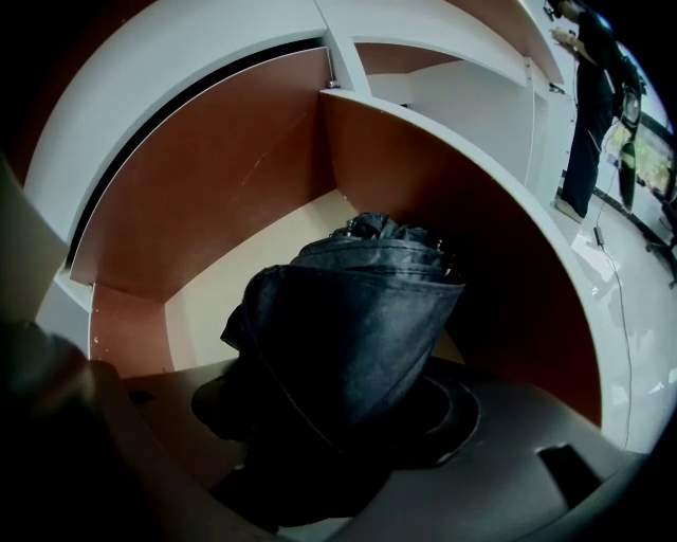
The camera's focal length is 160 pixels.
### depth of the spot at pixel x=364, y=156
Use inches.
It's 3.6 in away.

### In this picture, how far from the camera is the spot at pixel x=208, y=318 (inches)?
5.7 in or so.

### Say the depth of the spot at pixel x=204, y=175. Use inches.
3.4 in or so.

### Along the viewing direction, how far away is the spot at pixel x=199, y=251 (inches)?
Approximately 5.3 in.

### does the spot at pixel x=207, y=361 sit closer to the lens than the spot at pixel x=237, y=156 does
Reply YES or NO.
NO

